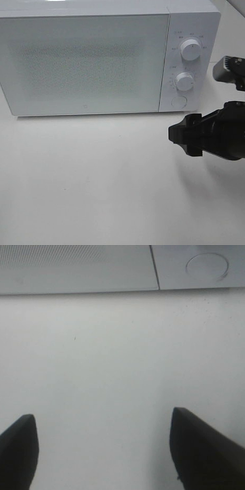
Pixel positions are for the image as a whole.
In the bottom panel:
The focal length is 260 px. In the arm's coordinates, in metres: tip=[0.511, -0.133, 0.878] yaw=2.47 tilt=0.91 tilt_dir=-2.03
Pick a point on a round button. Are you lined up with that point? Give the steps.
Round button: at (207, 265)
Where the gripper would land if lowered straight down: (130, 466)
Gap right in the picture ≈ 0.083 m
Gap up in the picture ≈ 0.150 m
Picture right, in the arm's axes = (cos(yaw), sin(yaw)) = (cos(2.47), sin(2.47)) = (-0.783, 0.622)
Picture up, in the arm's axes = (-sin(yaw), cos(yaw)) = (-0.622, -0.783)
Move = gap right × picture right + gap up × picture up = 0.083 × (-0.783, 0.622) + 0.150 × (-0.622, -0.783) = (-0.158, -0.066) m
Goal = tip + move = (0.511, -0.133) + (-0.158, -0.066) = (0.353, -0.199) m
Distance to move = √((-0.158)² + (-0.066)²) = 0.171 m
Lined up (within 0.02 m)? 0.171 ≥ 0.02, so no
